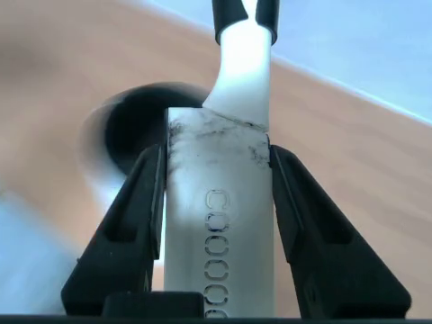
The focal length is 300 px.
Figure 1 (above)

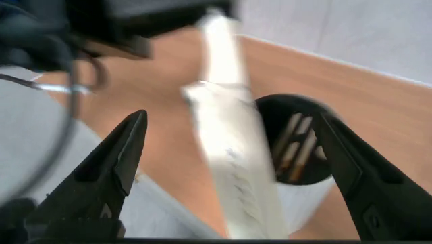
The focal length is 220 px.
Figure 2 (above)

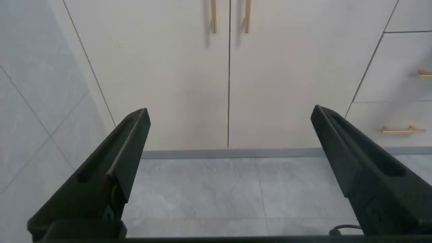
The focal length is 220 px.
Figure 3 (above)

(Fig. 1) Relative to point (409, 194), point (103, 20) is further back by 9.4 in.
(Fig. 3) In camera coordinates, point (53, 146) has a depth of 20.1 in.
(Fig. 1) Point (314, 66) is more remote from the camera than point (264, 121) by 20.7 in.
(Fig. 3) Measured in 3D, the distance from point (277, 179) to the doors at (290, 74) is 17.8 in.
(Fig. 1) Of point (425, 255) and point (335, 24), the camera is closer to point (425, 255).
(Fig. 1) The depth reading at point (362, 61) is 23.4 in.
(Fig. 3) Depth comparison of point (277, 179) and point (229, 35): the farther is point (277, 179).
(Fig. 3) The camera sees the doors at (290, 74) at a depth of 26.2 in.
